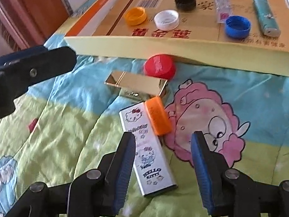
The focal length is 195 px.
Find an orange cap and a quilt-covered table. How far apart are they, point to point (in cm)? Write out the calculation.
Orange cap: at (158, 115), depth: about 15.2 cm
Quilt-covered table: at (277, 166), depth: about 12.1 cm
Gap across the image: about 9.8 cm
Depth gap = 15.2 - 12.1 = 3.1 cm
Straight-line distance = sqrt(gap across the image^2 + depth gap^2) = sqrt(9.8^2 + 3.1^2) = 10.3 cm
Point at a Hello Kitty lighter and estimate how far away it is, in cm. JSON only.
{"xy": [147, 155], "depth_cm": 13.8}
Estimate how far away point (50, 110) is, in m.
0.196
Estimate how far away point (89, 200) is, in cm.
6.2
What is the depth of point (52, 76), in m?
0.116
